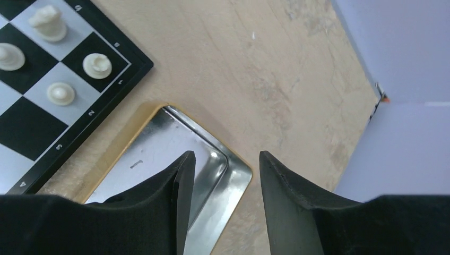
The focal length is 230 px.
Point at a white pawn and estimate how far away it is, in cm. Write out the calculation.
Position in the image: (11, 54)
Edge pixels: (12, 45), (12, 70)
Span in pixels = 70 - 45 = 25 px
Actual span ≈ 1.5 cm
Distance from the camera = focal length · actual span / span in pixels = 230 · 1.5 / 25 = 13.8 cm
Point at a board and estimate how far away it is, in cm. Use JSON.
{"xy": [45, 128], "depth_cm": 15.6}
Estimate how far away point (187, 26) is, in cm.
21.9
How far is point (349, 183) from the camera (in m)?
0.433
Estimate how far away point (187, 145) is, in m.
0.230
